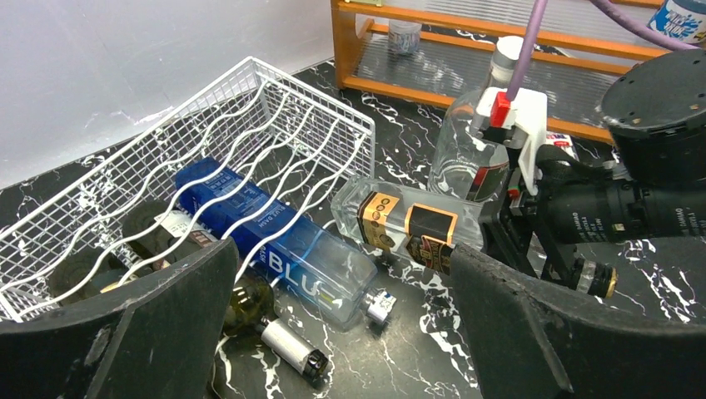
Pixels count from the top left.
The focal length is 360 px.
Say the depth of the spot at (462, 143). Round it. Reply in plain English.
Answer: The camera sees the spot at (462, 143) at a depth of 40 cm.
Is the gap between the camera and the spot at (433, 130) smaller than 100 cm?
Answer: Yes.
depth check: the spot at (365, 284) beyond the spot at (230, 146)?
Answer: No.
Depth order question: does the spot at (315, 169) come after the spot at (543, 47) going away from the camera?
Answer: No.
Estimate how far from the lens the spot at (297, 199) is. Round it. Reply in plain English.
Answer: From the viewpoint of this photo, the spot at (297, 199) is 52 cm away.
